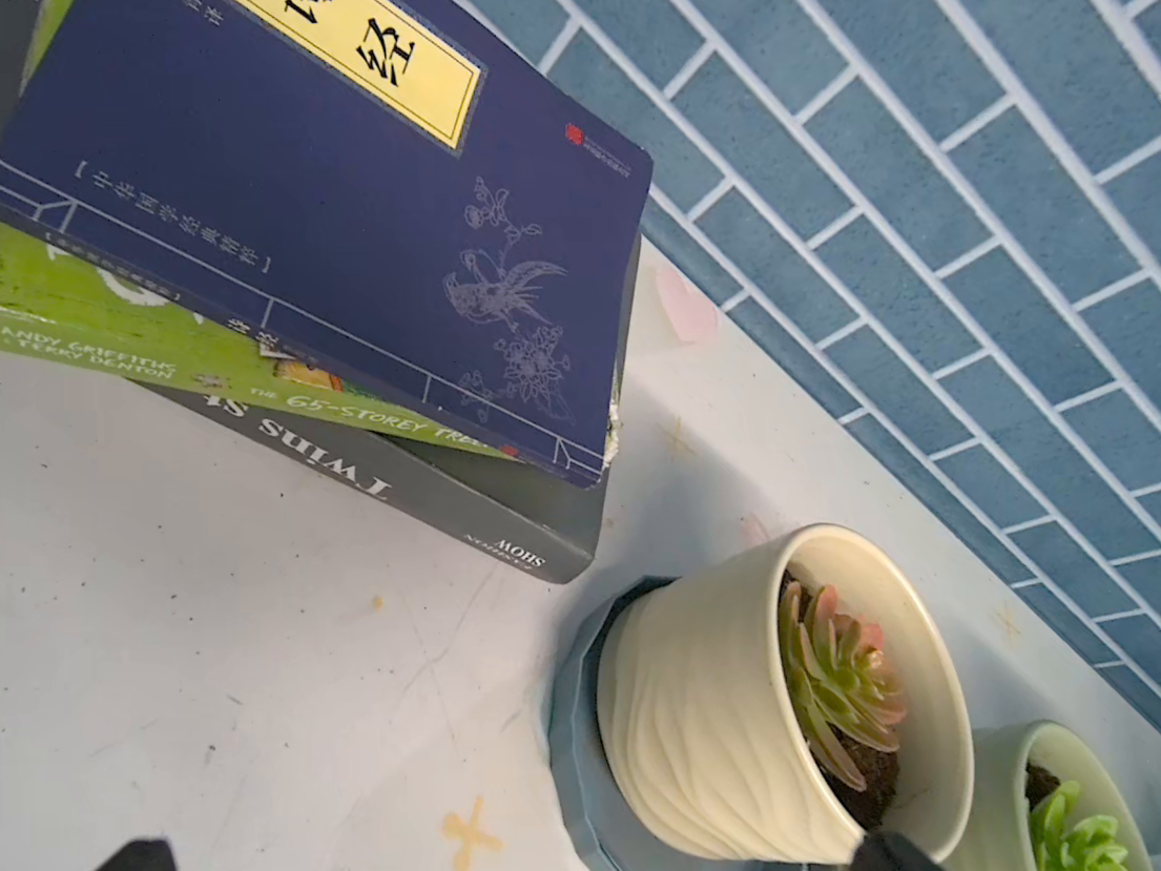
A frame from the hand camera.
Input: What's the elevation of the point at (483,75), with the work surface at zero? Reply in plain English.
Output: Measured up from the work surface, the point at (483,75) is at 0.093 m.
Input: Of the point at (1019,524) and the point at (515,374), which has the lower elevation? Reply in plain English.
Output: The one that's lower is the point at (1019,524).
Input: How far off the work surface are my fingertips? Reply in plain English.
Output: To bring its tips level with the work surface, the hand must descend 0.152 m.
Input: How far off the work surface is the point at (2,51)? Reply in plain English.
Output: The point at (2,51) is 0.041 m above the work surface.
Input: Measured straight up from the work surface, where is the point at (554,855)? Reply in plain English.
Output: Relative to the work surface, the height of the point at (554,855) is 0.000 m.
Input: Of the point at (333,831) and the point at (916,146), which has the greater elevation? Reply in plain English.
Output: The one that's higher is the point at (916,146).
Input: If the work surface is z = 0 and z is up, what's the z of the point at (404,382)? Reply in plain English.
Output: Measured up from the work surface, the point at (404,382) is at 0.073 m.
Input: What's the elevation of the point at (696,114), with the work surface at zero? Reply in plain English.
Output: Measured up from the work surface, the point at (696,114) is at 0.057 m.
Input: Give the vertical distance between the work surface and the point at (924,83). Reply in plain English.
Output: Relative to the work surface, the height of the point at (924,83) is 0.147 m.
